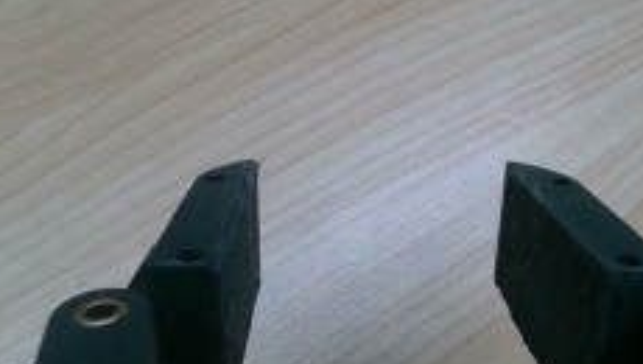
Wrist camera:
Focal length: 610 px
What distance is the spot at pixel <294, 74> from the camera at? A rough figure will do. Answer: Approximately 7 in
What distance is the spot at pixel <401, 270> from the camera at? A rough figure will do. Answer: Approximately 6 in
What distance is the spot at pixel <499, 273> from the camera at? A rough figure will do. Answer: Approximately 4 in
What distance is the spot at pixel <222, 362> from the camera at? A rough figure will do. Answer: Approximately 3 in
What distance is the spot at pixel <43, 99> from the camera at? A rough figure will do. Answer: Approximately 7 in
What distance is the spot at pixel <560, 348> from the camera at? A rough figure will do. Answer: Approximately 3 in
